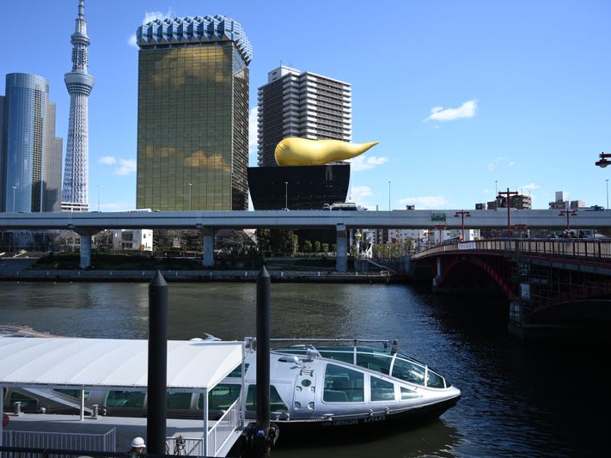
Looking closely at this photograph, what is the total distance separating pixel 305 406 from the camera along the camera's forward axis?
49.3 feet

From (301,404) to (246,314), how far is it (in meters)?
29.2

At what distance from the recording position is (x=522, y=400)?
19.5m

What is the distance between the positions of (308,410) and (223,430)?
11.2 feet

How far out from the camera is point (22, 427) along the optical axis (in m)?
12.4

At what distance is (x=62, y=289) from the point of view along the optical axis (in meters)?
72.1

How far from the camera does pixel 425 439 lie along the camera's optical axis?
15.4 m

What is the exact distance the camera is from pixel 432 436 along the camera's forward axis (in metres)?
15.7

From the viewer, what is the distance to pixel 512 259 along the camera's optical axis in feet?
113

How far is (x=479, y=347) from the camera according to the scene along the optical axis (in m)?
29.8

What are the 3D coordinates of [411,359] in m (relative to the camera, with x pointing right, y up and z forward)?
(3.69, -4.57, 17.17)

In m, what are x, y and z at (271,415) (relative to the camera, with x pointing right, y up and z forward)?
(-1.04, -5.63, 14.80)

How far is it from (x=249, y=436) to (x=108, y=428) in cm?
366

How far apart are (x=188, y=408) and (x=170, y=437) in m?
3.03

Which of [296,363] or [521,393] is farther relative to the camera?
[521,393]

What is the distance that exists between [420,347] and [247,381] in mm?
16942

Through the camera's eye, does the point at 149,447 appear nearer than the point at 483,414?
Yes

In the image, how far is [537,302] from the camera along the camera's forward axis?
31329mm

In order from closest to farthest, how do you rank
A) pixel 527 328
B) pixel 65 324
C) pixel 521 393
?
pixel 521 393, pixel 527 328, pixel 65 324

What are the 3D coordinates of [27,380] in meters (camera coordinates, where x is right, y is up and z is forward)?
(-5.95, -3.25, 10.53)

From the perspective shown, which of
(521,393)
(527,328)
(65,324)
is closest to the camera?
(521,393)

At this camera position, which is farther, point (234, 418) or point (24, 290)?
point (24, 290)

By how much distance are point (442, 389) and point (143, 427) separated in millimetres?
9471
